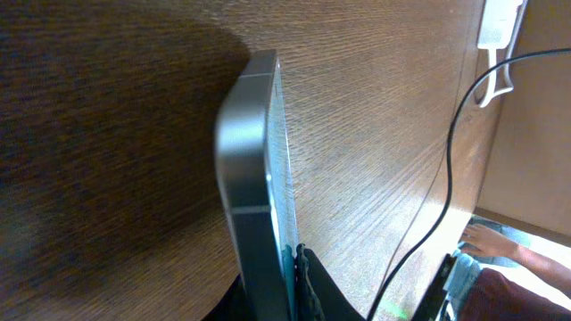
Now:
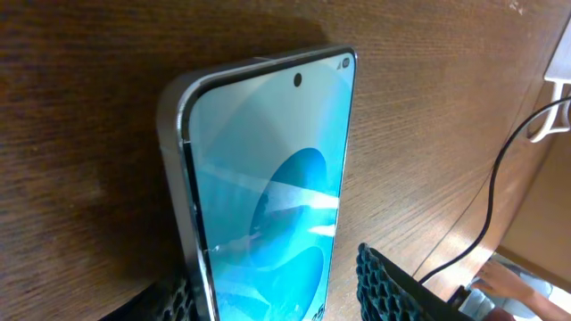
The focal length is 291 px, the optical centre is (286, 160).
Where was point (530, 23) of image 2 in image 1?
[449, 0]
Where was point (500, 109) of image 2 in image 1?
[442, 84]
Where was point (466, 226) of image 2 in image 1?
[436, 198]
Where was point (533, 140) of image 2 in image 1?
[481, 105]
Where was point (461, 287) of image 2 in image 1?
[447, 255]
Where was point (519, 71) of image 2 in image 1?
[451, 45]
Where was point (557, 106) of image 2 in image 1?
[495, 70]
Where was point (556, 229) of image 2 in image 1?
[522, 181]
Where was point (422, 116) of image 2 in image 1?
[360, 109]
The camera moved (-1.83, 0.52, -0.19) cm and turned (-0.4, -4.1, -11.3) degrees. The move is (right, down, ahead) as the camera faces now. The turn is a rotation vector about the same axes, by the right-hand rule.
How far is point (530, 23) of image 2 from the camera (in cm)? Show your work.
Same point in image 1: (449, 0)
Lens distortion: small
Without the rotation = (449, 0) rotated by (0.4, 4.1, 11.3) degrees = (509, 29)
Disparity in x = 509 − 530 = -21 px
Pixels from centre = 509 − 286 = 223 px
Depth = (focal length × move right − pixels from centre × move ahead) / disparity = (291 × (-1.83) − 223 × (-0.19)) / (-21) = (-532.53 − (-42.37)) / (-21) = -490.16 / (-21) = 23.3 cm
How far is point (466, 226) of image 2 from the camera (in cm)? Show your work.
Same point in image 1: (436, 198)
Lens distortion: small
Without the rotation = (436, 198) rotated by (0.4, 4.1, 11.3) degrees = (452, 229)
Disparity in x = 452 − 466 = -14 px
Pixels from centre = 452 − 286 = 166 px
Depth = (focal length × move right − pixels from centre × move ahead) / disparity = (291 × (-1.83) − 166 × (-0.19)) / (-14) = (-532.53 − (-31.54)) / (-14) = -500.99 / (-14) = 35.8 cm
